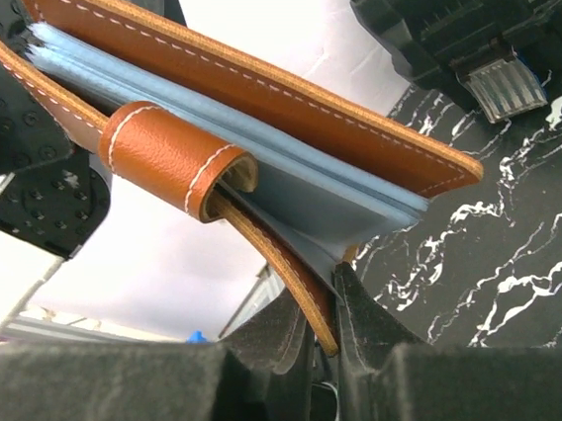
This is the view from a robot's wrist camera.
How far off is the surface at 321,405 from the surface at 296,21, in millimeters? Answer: 481 millimeters.
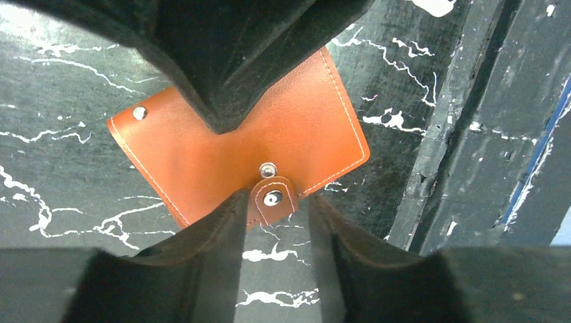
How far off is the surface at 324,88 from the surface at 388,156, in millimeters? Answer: 70 millimeters.
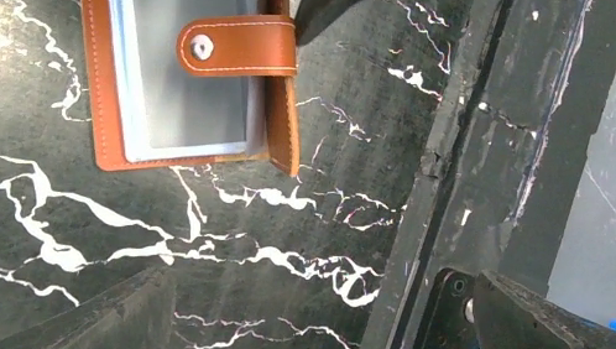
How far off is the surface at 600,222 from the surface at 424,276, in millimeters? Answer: 178 millimeters.
